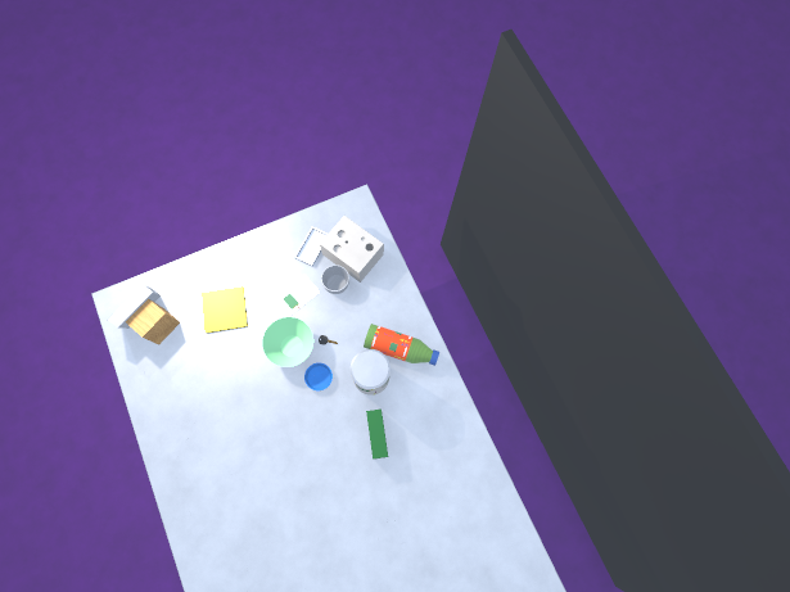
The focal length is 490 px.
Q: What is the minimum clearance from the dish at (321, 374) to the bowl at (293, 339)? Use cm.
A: 2cm
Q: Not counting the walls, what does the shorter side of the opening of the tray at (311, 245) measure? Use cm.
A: 4cm
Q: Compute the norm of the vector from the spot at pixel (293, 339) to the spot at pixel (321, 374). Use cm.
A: 9cm
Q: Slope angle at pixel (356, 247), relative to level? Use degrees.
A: 1 degree
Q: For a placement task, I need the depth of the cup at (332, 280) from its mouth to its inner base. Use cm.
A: 4cm
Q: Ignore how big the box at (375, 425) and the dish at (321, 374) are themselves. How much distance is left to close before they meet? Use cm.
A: 9cm
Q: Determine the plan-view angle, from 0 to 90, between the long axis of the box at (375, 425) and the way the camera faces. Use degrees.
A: 14 degrees
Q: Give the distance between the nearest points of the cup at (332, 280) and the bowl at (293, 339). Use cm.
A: 8cm
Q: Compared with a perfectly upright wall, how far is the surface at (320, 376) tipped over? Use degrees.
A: 90 degrees
